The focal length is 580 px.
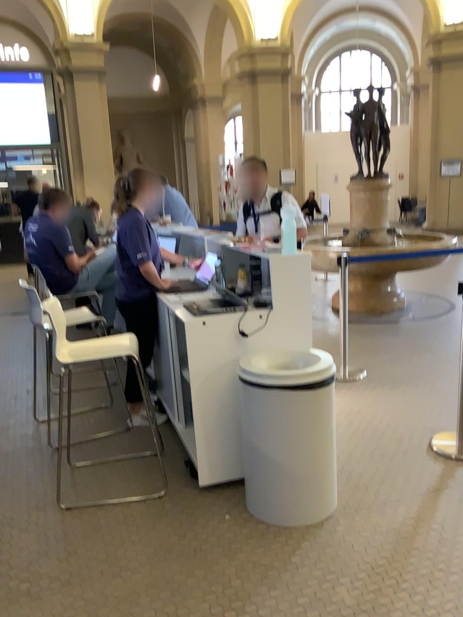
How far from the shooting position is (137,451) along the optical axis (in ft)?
11.5

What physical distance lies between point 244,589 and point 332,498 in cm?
65

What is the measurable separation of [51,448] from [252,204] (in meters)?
2.11

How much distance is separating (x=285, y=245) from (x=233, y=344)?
0.58 meters

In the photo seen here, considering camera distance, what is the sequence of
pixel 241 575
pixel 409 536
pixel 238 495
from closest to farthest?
pixel 241 575 < pixel 409 536 < pixel 238 495

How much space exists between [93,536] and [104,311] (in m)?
2.08

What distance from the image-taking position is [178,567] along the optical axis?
94.4 inches

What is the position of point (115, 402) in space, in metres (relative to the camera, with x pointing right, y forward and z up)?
(-0.84, 4.22, -0.67)

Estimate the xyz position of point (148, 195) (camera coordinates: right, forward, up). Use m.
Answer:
(-0.52, 3.63, 0.70)

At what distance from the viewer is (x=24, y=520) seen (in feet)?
9.27

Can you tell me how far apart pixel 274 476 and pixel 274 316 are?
0.82 meters

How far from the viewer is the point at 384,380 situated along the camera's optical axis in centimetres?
443

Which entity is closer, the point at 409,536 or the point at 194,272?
the point at 409,536

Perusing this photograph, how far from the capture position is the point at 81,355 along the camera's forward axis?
2978 mm

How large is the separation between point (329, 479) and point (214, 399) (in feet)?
2.25

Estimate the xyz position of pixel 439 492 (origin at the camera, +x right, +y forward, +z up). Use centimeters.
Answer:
(101, 281, -90)

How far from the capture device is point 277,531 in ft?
8.56

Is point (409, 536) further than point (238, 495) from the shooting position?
No

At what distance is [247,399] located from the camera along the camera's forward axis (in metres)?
2.62

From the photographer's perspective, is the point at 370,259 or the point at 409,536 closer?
the point at 409,536

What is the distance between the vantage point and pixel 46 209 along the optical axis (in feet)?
14.7

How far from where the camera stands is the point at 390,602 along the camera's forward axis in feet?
6.95

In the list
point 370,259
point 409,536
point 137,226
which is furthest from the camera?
point 370,259
